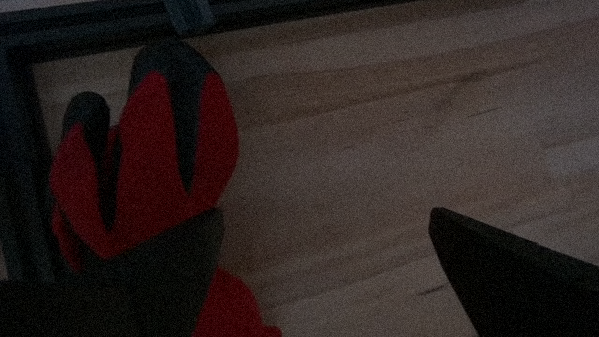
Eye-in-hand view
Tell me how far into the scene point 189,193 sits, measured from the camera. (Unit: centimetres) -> The distance from the camera to point 189,193 is 13.2 centimetres.
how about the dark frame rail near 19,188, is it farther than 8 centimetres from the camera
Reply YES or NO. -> YES
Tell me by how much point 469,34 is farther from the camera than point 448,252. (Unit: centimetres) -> Compared with point 448,252, point 469,34 is farther from the lens by 13.4 centimetres.
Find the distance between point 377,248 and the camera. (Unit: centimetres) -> Relative to the camera, point 377,248 sits at a depth of 20.1 centimetres.
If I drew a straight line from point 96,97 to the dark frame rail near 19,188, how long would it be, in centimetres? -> Point 96,97 and the dark frame rail near 19,188 are 8.3 centimetres apart.
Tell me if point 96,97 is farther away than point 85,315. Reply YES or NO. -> YES
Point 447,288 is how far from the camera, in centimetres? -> Point 447,288 has a depth from the camera of 20.6 centimetres.
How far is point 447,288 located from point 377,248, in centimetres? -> The distance from point 447,288 to point 377,248 is 5.8 centimetres.
